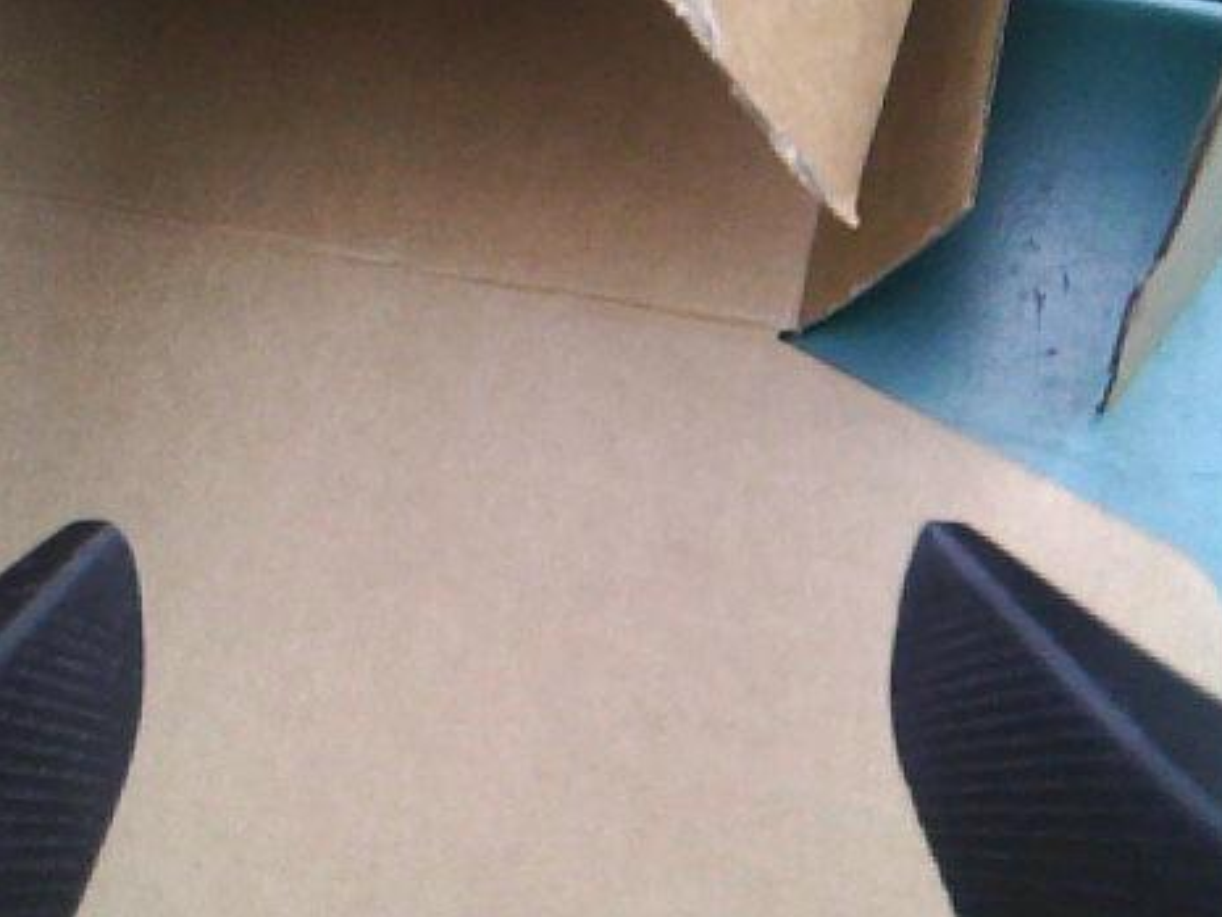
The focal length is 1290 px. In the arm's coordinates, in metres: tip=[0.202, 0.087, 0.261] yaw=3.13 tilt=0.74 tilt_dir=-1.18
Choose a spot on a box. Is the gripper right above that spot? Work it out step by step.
Box: at (384, 95)
Where the gripper would land: (771, 658)
Gap right in the picture ≈ -0.097 m
Gap up in the picture ≈ 0.146 m
Picture right, in the arm's axes = (cos(yaw), sin(yaw)) = (cos(3.13), sin(3.13)) = (-1.000, 0.012)
Picture up, in the arm's axes = (-sin(yaw), cos(yaw)) = (-0.012, -1.000)
Move = gap right × picture right + gap up × picture up = -0.097 × (-1.000, 0.012) + 0.146 × (-0.012, -1.000) = (0.095, -0.147) m
Target = tip + move = (0.202, 0.087) + (0.095, -0.147) = (0.297, -0.060) m
Distance to move = √(0.095² + (-0.147)²) = 0.175 m
Lined up (within 0.02 m)? 0.175 ≥ 0.02, so no
